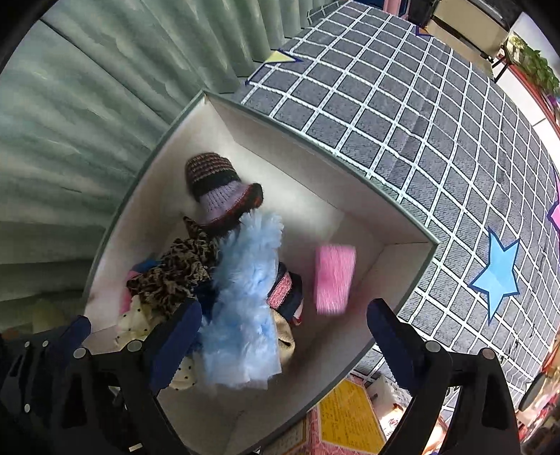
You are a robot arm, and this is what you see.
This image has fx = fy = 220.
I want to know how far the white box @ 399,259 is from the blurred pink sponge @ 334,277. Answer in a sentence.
It's about 61 mm.

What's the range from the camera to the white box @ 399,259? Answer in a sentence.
I'd estimate 157 mm.

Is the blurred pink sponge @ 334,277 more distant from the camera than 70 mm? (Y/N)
Y

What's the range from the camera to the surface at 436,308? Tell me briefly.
Close to 195 mm.

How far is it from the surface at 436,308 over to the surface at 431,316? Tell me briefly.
Roughly 12 mm in a straight line.

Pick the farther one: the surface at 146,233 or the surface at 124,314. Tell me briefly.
Probably the surface at 146,233.

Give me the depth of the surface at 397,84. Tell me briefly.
219 mm from the camera.

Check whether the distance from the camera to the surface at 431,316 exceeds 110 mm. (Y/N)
Y

